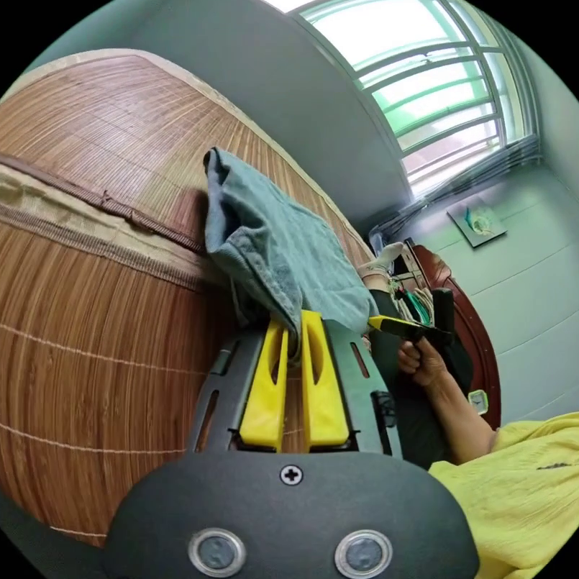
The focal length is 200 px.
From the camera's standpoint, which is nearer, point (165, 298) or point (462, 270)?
point (165, 298)

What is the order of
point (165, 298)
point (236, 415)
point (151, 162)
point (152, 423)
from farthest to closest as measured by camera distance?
point (151, 162) > point (165, 298) > point (152, 423) > point (236, 415)

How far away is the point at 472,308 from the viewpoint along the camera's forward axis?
1.24 m

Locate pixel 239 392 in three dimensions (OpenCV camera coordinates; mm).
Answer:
(-19, 39, 70)

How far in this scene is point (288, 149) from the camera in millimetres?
1255

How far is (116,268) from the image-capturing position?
12.5 cm

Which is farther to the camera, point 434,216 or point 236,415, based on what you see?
point 434,216

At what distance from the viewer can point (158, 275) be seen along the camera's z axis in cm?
15.4

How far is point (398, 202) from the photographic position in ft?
5.83

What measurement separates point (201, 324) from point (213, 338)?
0.68 inches

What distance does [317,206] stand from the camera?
0.74 m

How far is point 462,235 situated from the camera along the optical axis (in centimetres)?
151.0

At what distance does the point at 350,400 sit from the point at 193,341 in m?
0.14

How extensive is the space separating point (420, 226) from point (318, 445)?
93.95 inches

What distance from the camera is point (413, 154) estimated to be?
1.51 meters

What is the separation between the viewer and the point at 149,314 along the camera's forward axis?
0.14 m

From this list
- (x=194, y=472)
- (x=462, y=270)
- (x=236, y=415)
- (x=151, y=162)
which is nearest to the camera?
(x=194, y=472)

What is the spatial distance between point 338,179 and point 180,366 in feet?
5.76

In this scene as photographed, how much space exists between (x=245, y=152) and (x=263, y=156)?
11.1 centimetres

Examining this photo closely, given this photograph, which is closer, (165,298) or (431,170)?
(165,298)

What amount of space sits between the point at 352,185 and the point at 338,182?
134mm

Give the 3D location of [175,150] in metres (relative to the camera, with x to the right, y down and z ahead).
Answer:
(-0.174, -0.220, 0.248)

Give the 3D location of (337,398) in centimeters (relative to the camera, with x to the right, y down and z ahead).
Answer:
(1.9, 4.1, 6.9)
